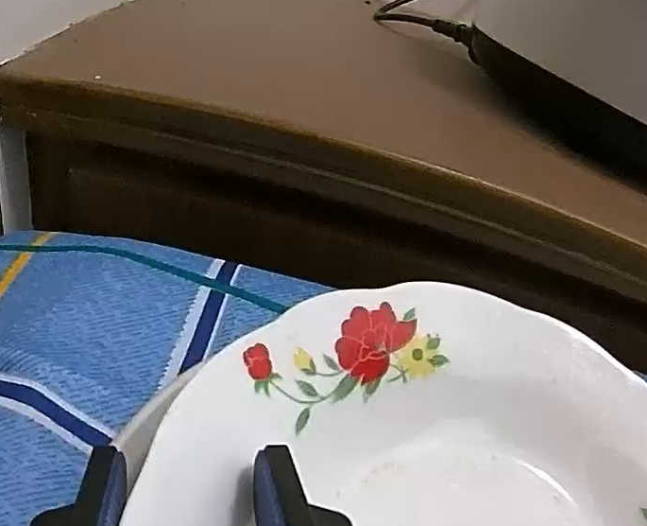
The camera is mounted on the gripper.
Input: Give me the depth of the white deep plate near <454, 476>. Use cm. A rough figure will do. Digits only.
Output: 16
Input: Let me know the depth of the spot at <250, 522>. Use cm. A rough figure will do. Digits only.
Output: 12
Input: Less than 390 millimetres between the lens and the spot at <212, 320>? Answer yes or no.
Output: Yes.
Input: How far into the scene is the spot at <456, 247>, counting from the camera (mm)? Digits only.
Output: 258
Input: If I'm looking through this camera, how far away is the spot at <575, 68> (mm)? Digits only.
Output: 285
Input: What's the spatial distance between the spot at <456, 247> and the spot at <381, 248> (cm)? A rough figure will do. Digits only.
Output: 3
